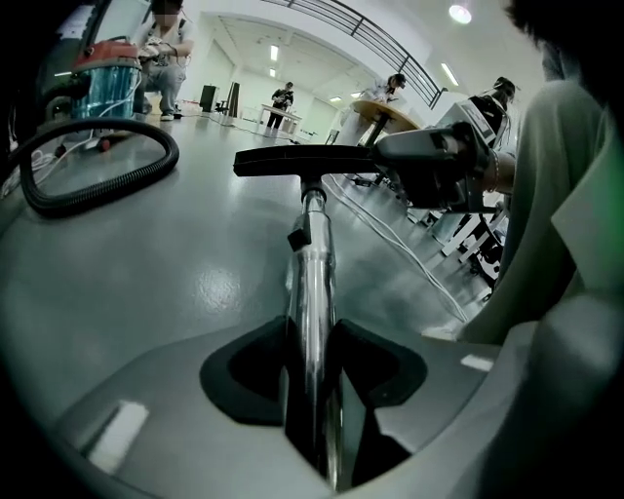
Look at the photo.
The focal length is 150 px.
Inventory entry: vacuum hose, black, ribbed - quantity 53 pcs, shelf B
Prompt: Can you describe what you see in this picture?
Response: A shiny metal tube with a wide black head is held in front of the camera above a grey floor, with a looped black hose, a red-topped vacuum cleaner and several people in a bright room behind.

Prompt: What's the range from the camera to the nozzle at pixel (301, 161) (cm)? Answer in a sentence.
Response: The nozzle at pixel (301, 161) lies at roughly 16.3 cm from the camera.

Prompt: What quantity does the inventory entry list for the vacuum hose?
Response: 53 pcs

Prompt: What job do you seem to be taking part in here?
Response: Handling or assembling vacuum cleaner parts

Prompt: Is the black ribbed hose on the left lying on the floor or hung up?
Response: The black ribbed hose is lying looped on the floor.

Prompt: distance camera the point at (215, 134)
(in cm) Answer in a sentence.
Response: The camera is separated from the point at (215, 134) by 65.5 cm.

